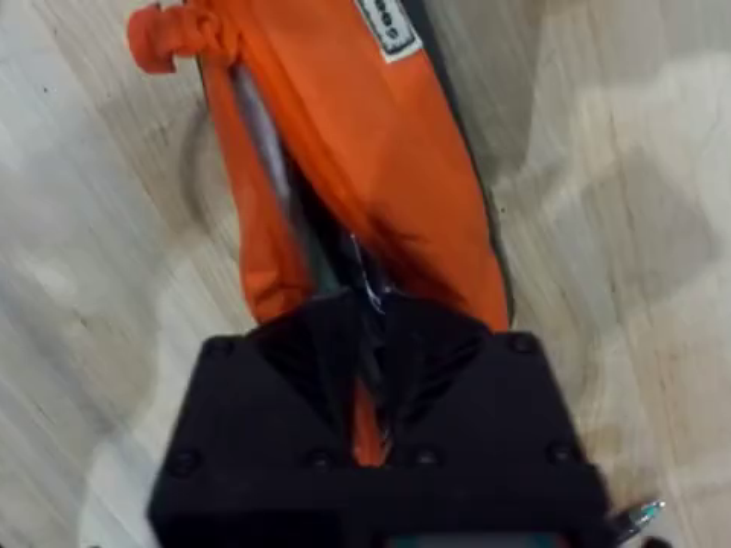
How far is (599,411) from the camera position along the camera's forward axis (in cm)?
29.1

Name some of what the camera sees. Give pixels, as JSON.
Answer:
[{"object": "bag", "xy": [361, 137]}]

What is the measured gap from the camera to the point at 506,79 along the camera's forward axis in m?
0.224

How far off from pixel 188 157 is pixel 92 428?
0.184 metres

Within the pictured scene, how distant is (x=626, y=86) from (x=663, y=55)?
0.016 m

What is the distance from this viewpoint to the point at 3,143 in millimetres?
258

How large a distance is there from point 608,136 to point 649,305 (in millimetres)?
85

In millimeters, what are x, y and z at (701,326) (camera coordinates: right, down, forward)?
(159, 25, 264)

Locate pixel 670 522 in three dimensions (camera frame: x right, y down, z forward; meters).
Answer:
(0.175, 0.143, 0.320)

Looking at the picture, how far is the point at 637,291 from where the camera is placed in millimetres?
259

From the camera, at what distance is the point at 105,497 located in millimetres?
357

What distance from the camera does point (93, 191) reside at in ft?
0.864

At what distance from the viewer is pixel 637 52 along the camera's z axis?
0.705 feet

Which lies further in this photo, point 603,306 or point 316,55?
point 603,306

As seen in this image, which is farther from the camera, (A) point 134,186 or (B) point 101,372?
(B) point 101,372

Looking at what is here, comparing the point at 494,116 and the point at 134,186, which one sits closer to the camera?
the point at 494,116

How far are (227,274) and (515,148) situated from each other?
0.148 meters

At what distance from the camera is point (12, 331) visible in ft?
1.002
